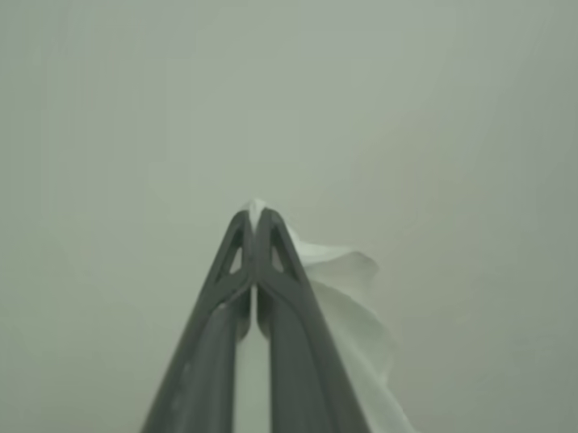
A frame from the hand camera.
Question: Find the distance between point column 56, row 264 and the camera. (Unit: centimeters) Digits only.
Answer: 30.9

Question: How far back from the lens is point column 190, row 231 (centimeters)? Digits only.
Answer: 34.8

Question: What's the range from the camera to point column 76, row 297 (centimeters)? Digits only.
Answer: 30.8

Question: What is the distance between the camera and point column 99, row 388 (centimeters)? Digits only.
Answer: 30.0

